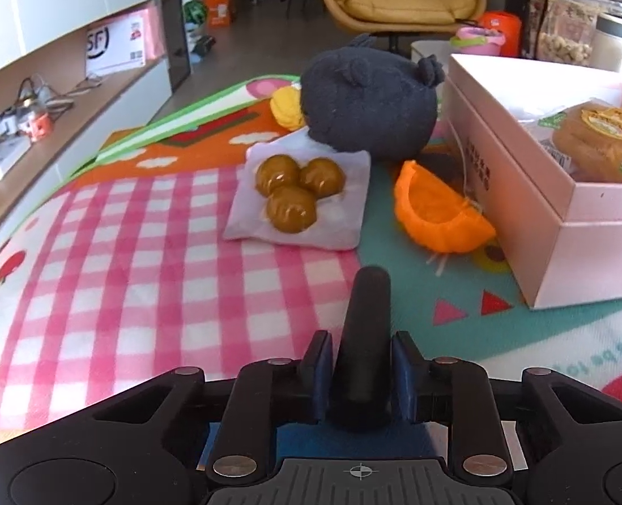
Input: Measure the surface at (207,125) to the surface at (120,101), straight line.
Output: approximately 138.7 cm
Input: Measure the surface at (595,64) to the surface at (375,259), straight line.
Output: approximately 54.9 cm
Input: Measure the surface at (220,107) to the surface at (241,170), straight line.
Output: approximately 13.4 cm
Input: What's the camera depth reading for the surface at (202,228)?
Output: approximately 24.5 cm
